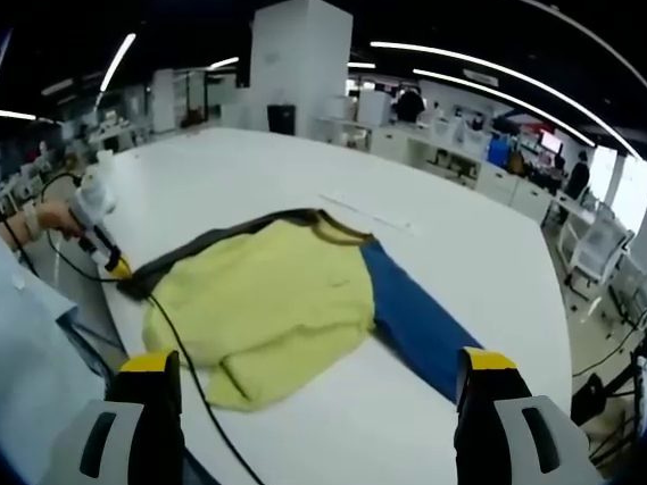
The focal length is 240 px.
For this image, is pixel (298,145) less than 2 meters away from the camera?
yes

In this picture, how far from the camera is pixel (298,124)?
approximately 276.8 centimeters

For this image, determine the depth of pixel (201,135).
approximately 147.8 centimeters

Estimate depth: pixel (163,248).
approximately 41.9 centimeters

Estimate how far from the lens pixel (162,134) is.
approximately 470.3 centimeters

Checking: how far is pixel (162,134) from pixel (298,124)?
approximately 445.6 centimeters

